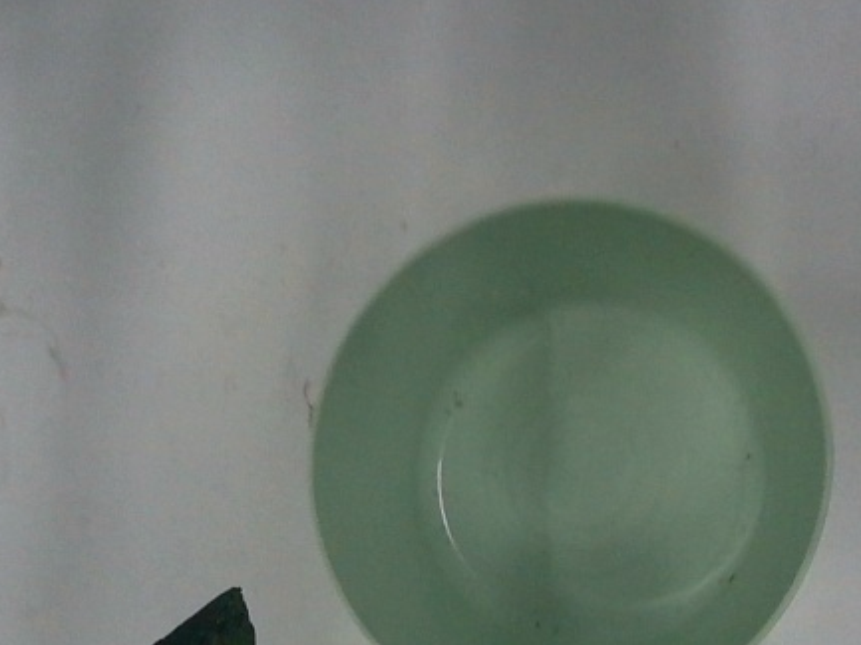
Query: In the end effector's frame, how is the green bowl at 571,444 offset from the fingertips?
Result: right by 0.5 centimeters / down by 4.2 centimeters / forward by 11.5 centimeters
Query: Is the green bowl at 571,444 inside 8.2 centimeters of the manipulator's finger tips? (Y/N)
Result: N
